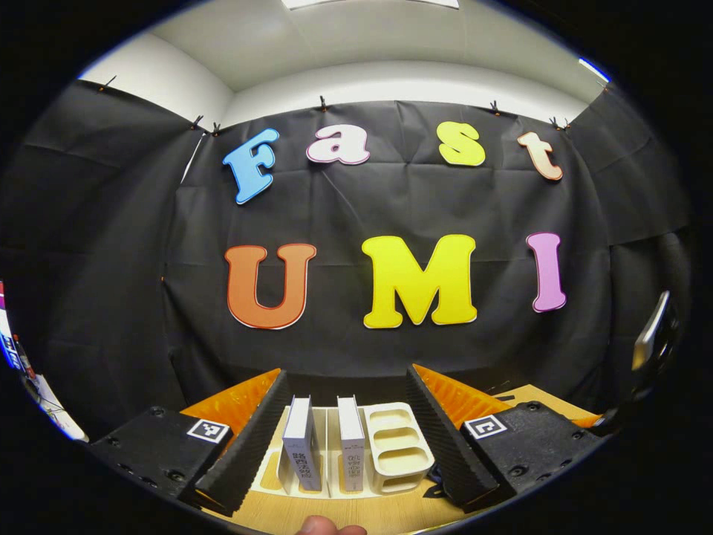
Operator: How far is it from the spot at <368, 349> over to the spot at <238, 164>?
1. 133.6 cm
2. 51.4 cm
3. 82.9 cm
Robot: 3
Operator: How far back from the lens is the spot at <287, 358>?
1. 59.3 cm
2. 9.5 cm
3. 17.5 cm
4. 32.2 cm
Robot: 1
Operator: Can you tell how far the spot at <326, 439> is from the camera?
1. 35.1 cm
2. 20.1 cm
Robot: 1
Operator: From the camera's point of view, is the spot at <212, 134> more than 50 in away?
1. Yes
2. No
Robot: 2
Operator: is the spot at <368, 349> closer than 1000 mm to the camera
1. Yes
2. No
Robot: 1
